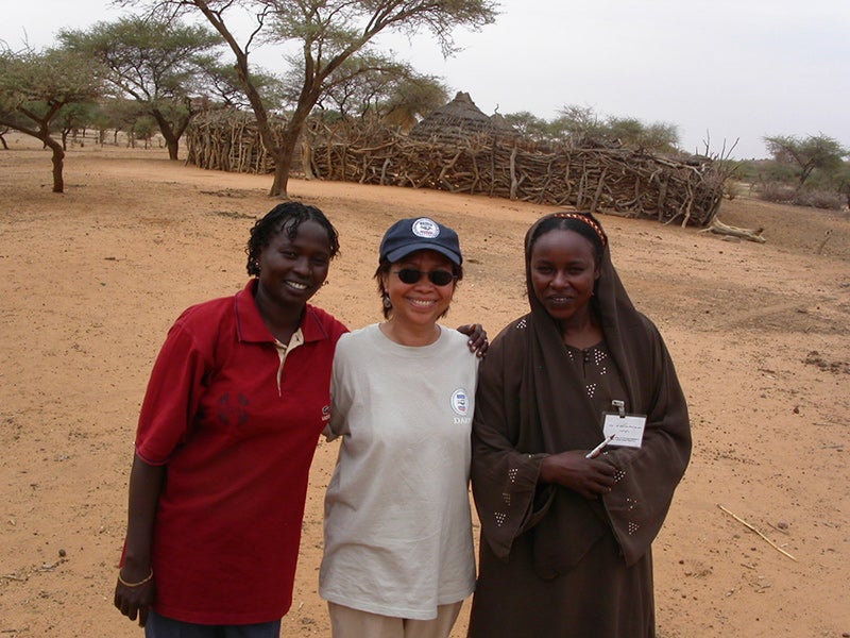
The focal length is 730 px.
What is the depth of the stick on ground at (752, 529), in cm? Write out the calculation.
Endpoints: (717, 504), (796, 561)
True size ≈ 47.7 cm
Size in pixels = √((796 − 717)² + (561 − 504)²) = 97 px
Depth = focal length × true size / size in pixels = 730 × 47.7 / 97 = 359.0 cm
